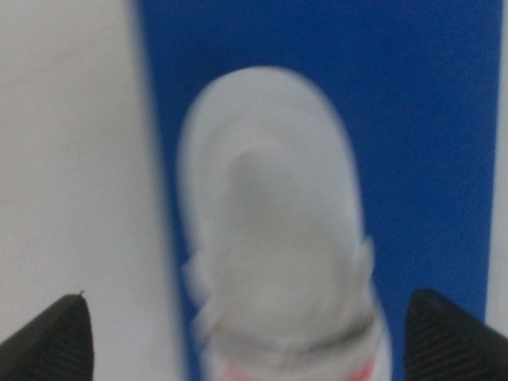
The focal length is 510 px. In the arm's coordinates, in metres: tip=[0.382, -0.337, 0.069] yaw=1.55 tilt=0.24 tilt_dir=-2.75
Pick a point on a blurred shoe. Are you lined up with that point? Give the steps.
Blurred shoe: pixel (277, 227)
Going straight down, the gripper lands at: (260, 277)
Offset right in the image: about 0.006 m
Offset up in the image: about 0.015 m
Image right, in the arm's axes = (cos(yaw), sin(yaw)) = (cos(1.55), sin(1.55)) = (0.021, 1.000)
Image up, in the arm's axes = (-sin(yaw), cos(yaw)) = (-1.000, 0.021)
Move = offset right * image right + offset up * image up = 0.006 * (0.021, 1.000) + 0.015 * (-1.000, 0.021) = (-0.015, 0.006) m
New position = tip + move = (0.382, -0.337) + (-0.015, 0.006) = (0.367, -0.331) m
Distance to move = sqrt((-0.015)^2 + 0.006^2) = 0.016 m
Lined up (within 0.02 m)? 0.016 < 0.02, so yes
